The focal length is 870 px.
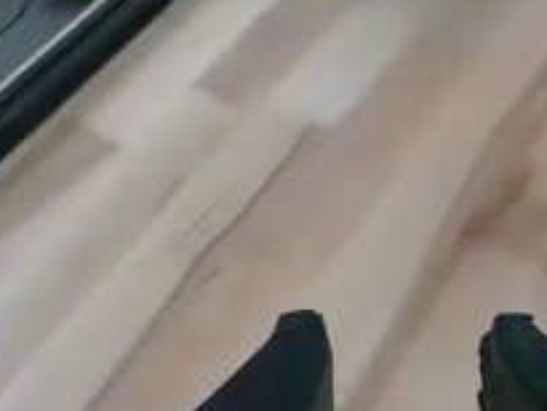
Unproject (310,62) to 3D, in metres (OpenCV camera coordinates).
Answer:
(0.023, -0.083, 0.503)

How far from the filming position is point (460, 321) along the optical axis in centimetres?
40.1

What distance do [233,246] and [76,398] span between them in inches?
4.08

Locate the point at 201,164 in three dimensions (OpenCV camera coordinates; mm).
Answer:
(-37, -22, 466)

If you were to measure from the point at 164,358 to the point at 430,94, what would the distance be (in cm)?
20.8

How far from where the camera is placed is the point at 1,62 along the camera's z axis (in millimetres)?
1716

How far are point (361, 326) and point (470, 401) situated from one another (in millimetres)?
60

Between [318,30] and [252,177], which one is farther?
[318,30]

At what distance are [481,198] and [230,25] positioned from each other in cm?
19.0

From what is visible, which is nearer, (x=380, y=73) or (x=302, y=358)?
(x=302, y=358)

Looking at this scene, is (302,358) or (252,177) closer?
(302,358)

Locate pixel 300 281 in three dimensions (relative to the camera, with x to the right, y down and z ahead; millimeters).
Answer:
(14, 37, 420)

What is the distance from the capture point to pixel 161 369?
0.40m

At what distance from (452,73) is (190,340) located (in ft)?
0.70

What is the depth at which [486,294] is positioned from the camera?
40.7 centimetres

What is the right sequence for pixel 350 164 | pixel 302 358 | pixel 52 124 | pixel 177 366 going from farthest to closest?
1. pixel 52 124
2. pixel 350 164
3. pixel 177 366
4. pixel 302 358

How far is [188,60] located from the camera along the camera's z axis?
51.1cm

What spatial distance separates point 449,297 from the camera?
40.8 cm

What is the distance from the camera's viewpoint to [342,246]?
0.43 metres

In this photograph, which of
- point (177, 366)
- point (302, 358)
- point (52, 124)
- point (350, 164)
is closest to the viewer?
point (302, 358)

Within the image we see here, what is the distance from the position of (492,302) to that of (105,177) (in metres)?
0.21

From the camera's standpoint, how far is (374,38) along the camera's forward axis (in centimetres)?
51.1

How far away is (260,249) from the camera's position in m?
0.43
